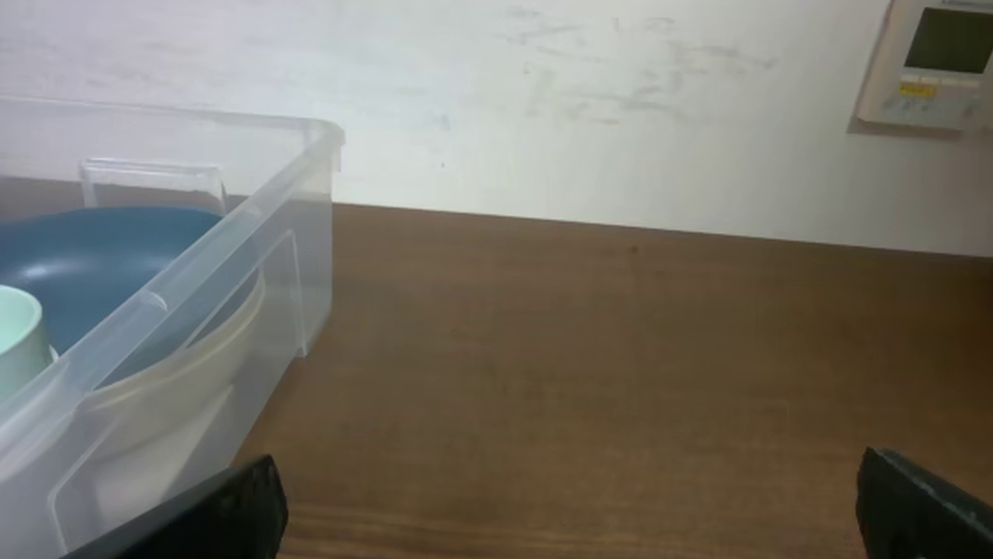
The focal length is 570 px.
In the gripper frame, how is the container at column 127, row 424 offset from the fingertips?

left by 5.9 inches, down by 2.3 inches, forward by 3.3 inches

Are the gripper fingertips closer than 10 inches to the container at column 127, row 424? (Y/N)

Y

